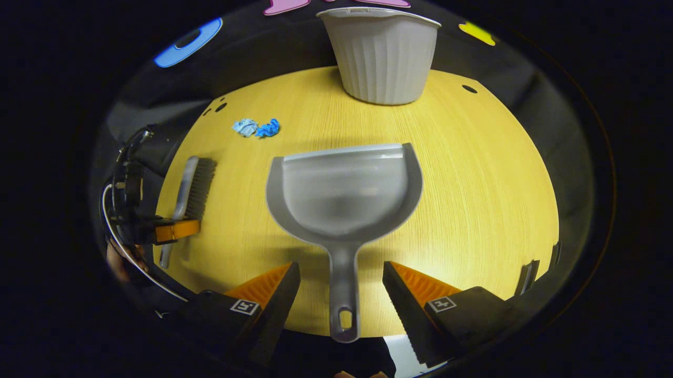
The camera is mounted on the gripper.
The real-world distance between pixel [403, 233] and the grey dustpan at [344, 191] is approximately 94 millimetres.
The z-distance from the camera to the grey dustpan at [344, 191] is 214 millimetres.
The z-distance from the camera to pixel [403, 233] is 183 millimetres.
